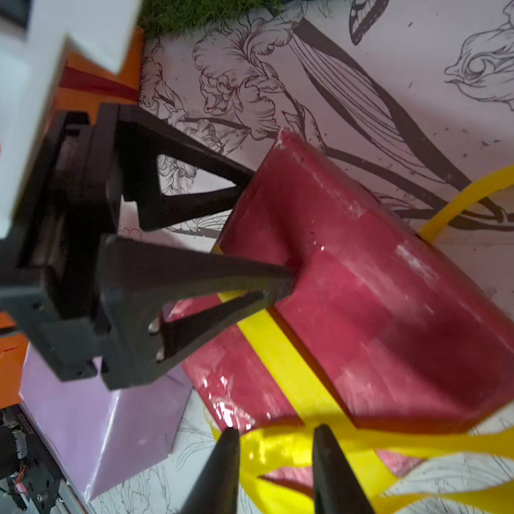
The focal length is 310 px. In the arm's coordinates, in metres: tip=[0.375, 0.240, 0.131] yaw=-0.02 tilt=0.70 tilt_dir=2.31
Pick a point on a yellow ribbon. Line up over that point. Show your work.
Yellow ribbon: pixel (285, 352)
Going straight down, the gripper lands at: (326, 398)
Error right in the picture: about -0.019 m
Error up in the picture: about 0.017 m
Picture right, in the arm's axes = (cos(yaw), sin(yaw)) = (cos(-0.02), sin(-0.02)) = (1.000, -0.020)
Picture up, in the arm's axes = (-sin(yaw), cos(yaw)) = (0.020, 1.000)
Move = error right * picture right + error up * picture up = -0.019 * (1.000, -0.020) + 0.017 * (0.020, 1.000) = (-0.019, 0.017) m
Goal = tip + move = (0.375, 0.240) + (-0.019, 0.017) = (0.356, 0.257) m
Distance to move = sqrt((-0.019)^2 + 0.017^2) = 0.025 m
Lined up already (within 0.02 m)? 0.025 >= 0.02, so no
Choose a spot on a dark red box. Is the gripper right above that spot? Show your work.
Dark red box: pixel (390, 295)
Going straight down, the gripper lands at: (326, 398)
Error right in the picture: about 0.026 m
Error up in the picture: about 0.043 m
Picture right, in the arm's axes = (cos(yaw), sin(yaw)) = (cos(-0.02), sin(-0.02)) = (1.000, -0.020)
Picture up, in the arm's axes = (-sin(yaw), cos(yaw)) = (0.020, 1.000)
Move = error right * picture right + error up * picture up = 0.026 * (1.000, -0.020) + 0.043 * (0.020, 1.000) = (0.027, 0.042) m
Goal = tip + move = (0.375, 0.240) + (0.027, 0.042) = (0.402, 0.282) m
Distance to move = sqrt(0.027^2 + 0.042^2) = 0.050 m
Lined up (within 0.02 m)? 0.050 >= 0.02, so no
